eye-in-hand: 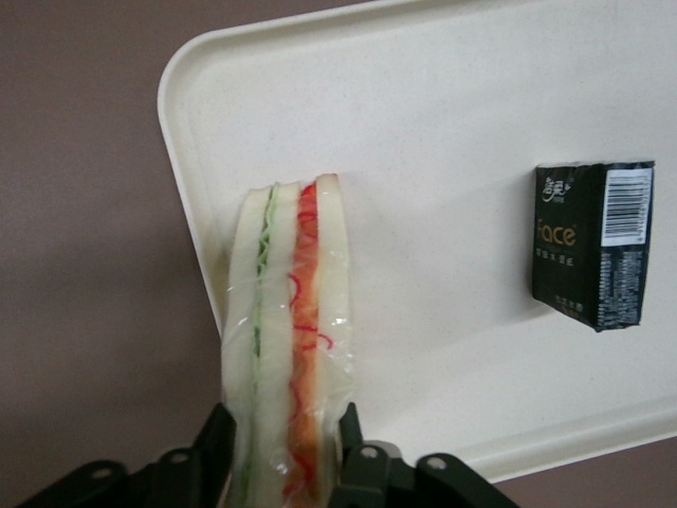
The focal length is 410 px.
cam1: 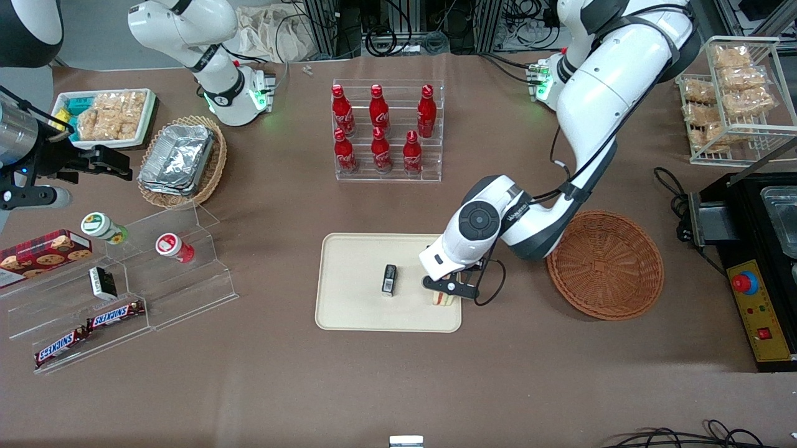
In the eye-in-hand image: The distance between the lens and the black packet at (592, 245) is 17 cm.
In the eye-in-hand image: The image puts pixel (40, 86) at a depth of 19 cm.
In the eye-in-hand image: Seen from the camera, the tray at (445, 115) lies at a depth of 21 cm.
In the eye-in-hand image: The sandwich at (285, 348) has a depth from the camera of 15 cm.
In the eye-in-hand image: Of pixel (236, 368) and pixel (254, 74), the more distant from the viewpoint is pixel (254, 74).
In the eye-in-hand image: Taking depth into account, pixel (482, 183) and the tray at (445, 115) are 4 cm apart.
